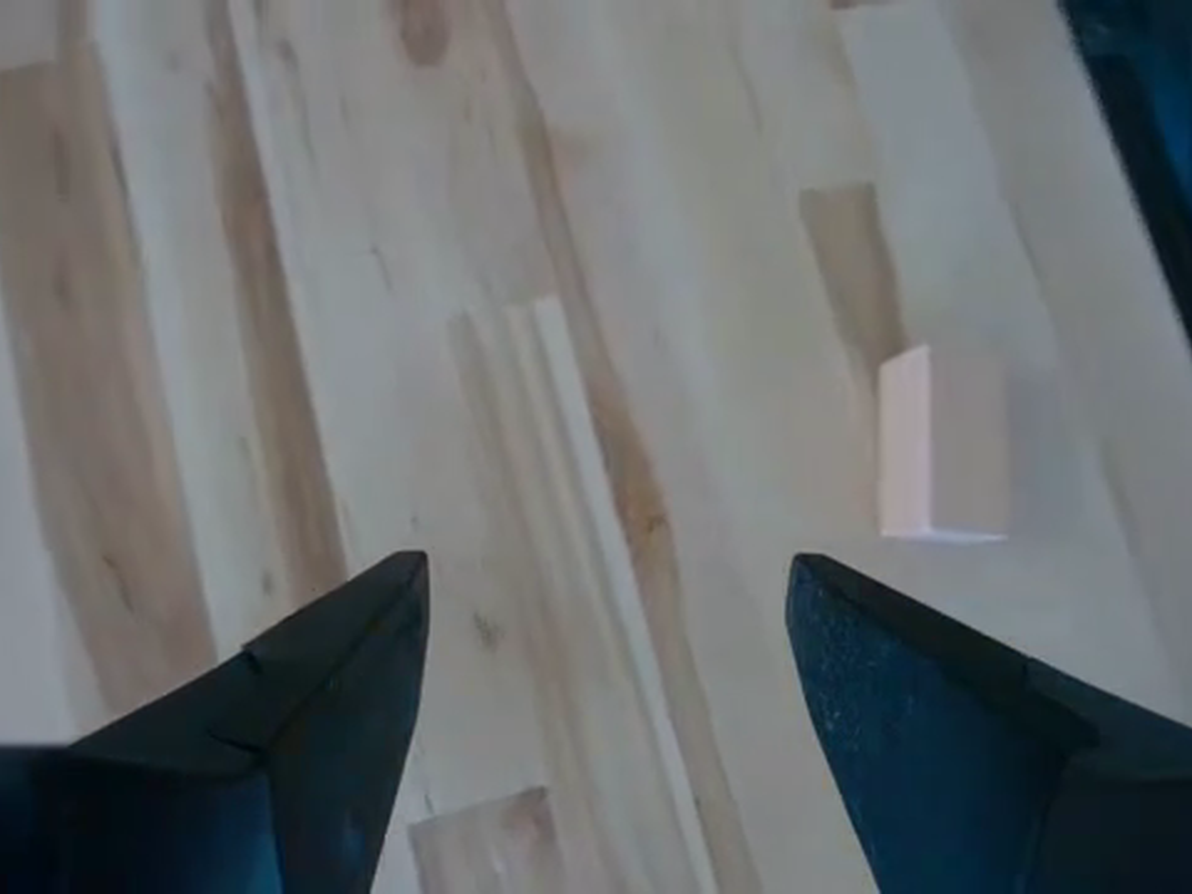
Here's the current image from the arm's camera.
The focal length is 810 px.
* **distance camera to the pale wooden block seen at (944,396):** 25 centimetres
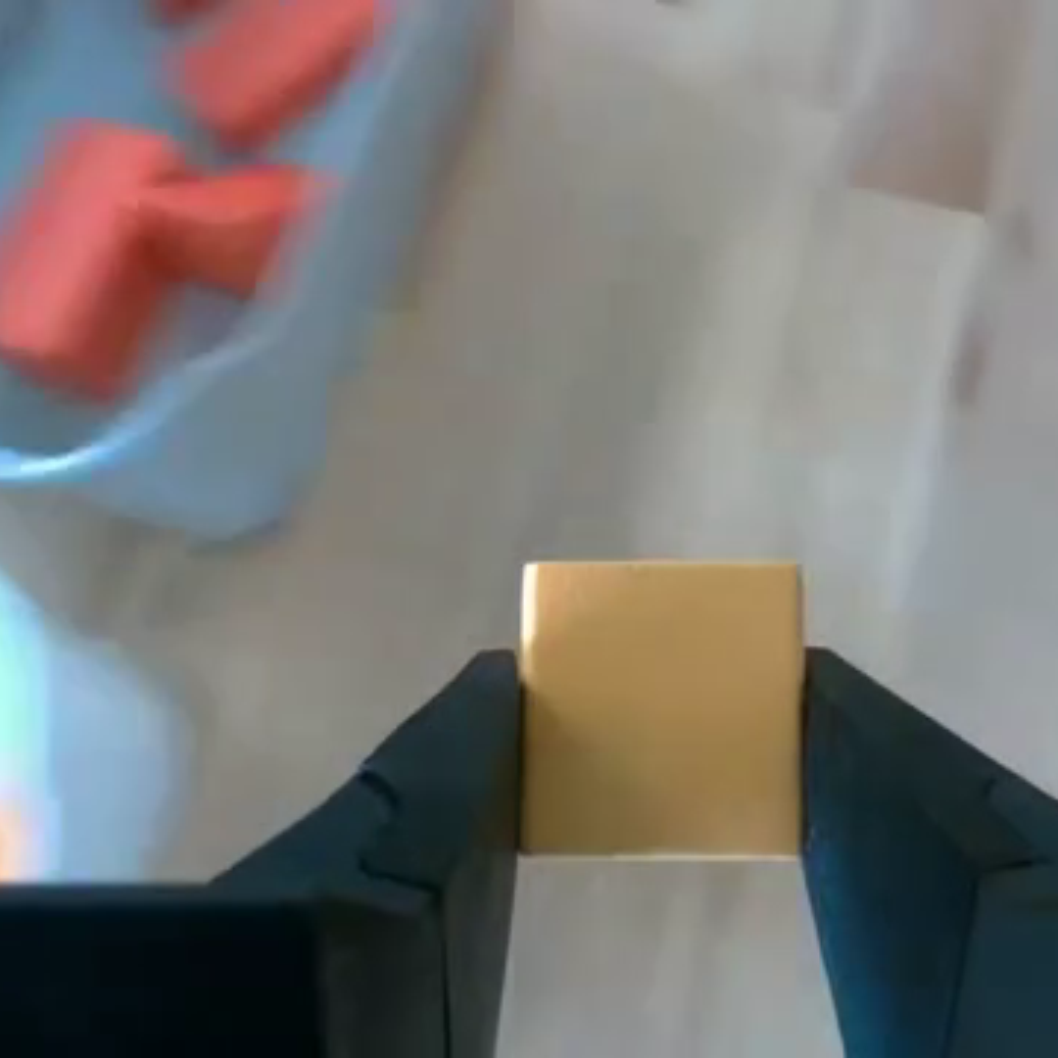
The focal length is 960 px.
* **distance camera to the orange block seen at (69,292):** 21 centimetres
